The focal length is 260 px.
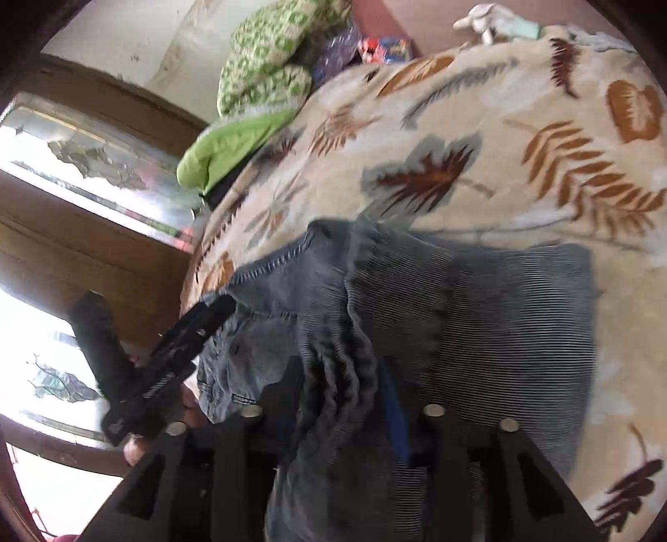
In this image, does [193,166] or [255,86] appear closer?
[255,86]

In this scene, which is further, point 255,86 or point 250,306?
point 255,86

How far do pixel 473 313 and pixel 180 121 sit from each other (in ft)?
4.211

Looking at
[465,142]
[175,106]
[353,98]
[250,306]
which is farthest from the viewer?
[175,106]

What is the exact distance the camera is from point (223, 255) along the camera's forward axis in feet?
1.541

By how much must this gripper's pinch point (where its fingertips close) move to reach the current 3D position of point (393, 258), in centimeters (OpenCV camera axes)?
(3.6, -6.1, 4.1)

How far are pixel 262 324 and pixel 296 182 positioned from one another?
0.242 m

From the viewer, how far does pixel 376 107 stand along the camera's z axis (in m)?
0.322

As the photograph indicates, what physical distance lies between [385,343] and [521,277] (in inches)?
3.86

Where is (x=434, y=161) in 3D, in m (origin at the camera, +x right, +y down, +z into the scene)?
(0.098, -0.136, 0.224)

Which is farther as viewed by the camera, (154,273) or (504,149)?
(154,273)

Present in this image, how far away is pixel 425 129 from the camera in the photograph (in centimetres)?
24.5

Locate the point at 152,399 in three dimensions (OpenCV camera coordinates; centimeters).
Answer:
(-13.3, 7.6, 13.7)

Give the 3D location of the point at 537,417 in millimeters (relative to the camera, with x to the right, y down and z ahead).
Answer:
(110, 68, 97)

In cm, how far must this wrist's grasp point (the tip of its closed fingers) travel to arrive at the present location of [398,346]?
4.2

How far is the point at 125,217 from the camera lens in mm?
703

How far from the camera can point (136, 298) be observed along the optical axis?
0.758m

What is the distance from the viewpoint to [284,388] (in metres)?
0.090

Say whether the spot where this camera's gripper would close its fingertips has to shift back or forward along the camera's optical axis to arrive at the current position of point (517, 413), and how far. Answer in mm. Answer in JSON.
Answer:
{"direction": "back", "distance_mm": 24}

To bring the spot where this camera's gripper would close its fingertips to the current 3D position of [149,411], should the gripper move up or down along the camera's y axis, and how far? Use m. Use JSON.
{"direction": "down", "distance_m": 0.049}

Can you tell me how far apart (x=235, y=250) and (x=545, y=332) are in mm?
473

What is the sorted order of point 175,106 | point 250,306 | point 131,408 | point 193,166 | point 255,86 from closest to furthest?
1. point 131,408
2. point 250,306
3. point 255,86
4. point 193,166
5. point 175,106

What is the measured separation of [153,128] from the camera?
0.704 metres

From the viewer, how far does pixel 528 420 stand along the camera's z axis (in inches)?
3.92

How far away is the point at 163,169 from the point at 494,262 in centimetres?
116.5

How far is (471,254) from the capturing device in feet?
0.528

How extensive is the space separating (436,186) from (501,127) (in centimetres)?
10.5
